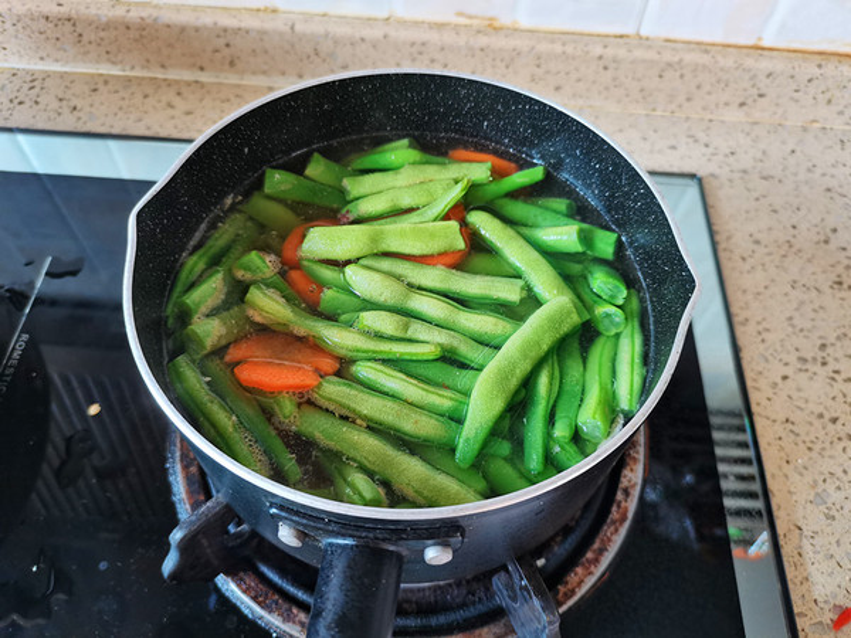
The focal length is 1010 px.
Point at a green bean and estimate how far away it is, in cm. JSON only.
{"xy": [331, 331], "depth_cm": 34.7}
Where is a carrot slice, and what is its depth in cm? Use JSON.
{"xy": [282, 350], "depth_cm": 34.5}
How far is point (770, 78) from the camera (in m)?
0.443
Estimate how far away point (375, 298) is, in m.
0.353
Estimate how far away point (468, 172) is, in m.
0.384
